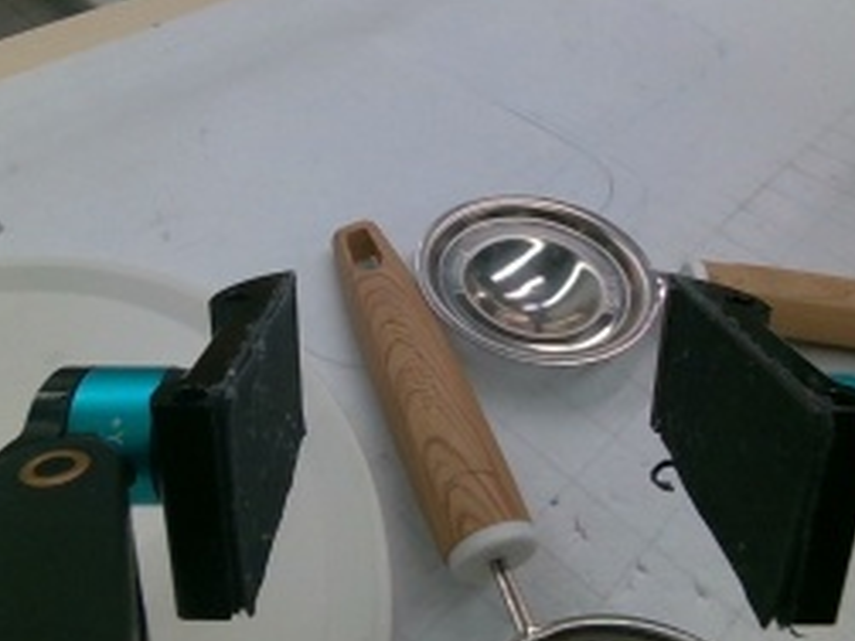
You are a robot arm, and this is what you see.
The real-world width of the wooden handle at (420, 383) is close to 2.2 centimeters.
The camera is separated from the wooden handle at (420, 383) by 18.4 centimeters.
